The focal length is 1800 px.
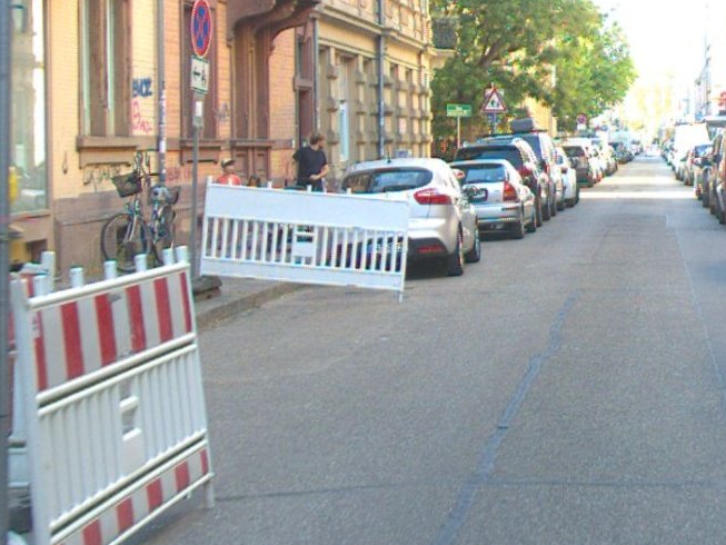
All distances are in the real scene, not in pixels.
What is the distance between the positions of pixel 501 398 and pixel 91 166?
41.3 ft

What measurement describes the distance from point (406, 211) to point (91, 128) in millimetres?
5606

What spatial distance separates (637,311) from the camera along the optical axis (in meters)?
16.0

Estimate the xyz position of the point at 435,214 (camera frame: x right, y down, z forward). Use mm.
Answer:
(890, -675, 22249)

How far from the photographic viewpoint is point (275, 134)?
32696mm

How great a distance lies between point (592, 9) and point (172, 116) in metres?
50.0

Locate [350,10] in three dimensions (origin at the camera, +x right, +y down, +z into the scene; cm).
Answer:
(-28, -539, 3904)

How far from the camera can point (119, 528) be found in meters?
6.78

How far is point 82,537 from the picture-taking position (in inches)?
250

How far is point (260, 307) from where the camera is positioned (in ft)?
61.9

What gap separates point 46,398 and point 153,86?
19.2 meters

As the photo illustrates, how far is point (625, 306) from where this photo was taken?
16524mm

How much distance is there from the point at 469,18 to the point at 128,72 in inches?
1686

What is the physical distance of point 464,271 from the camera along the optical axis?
880 inches

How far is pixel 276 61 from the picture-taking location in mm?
32824

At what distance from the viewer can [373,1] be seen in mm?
43592

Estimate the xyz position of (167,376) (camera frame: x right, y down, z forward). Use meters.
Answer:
(-0.79, 0.40, 7.66)
